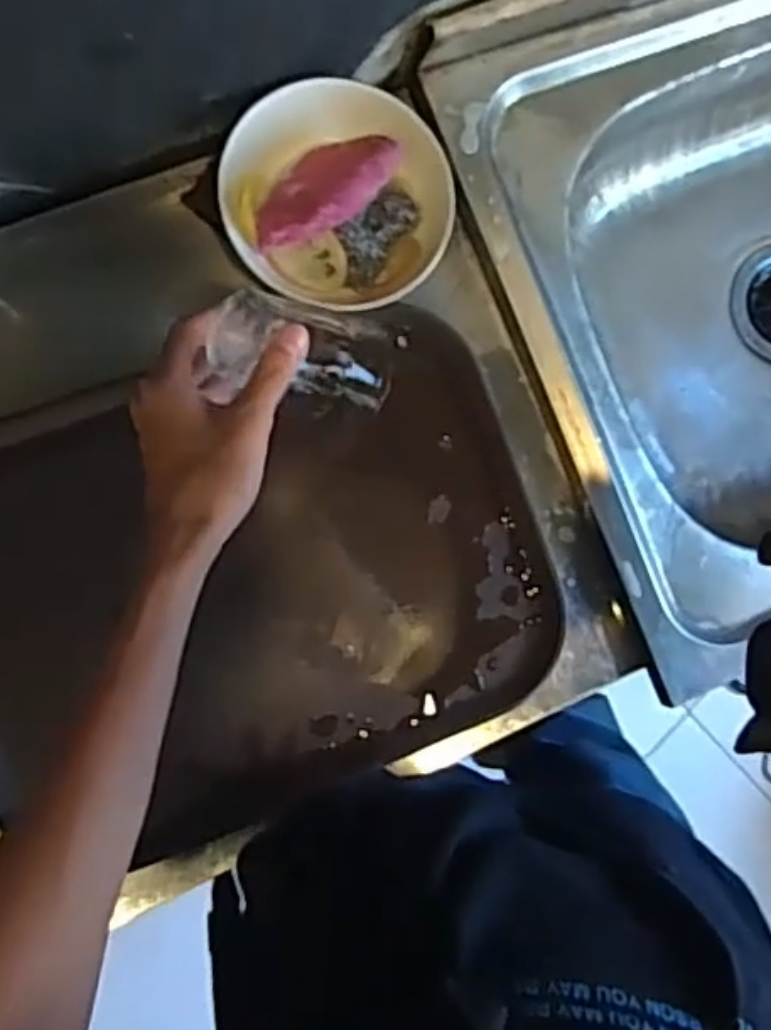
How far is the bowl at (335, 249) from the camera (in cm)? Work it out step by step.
Endpoints: (216, 195), (454, 195)
Real size ≈ 15.9 cm
Size in the image = 454 - 216 = 238 px
Focal length ≈ 950 px
Depth = focal length · real size / size in the image = 950 · 15.9 / 238 = 63.5 cm
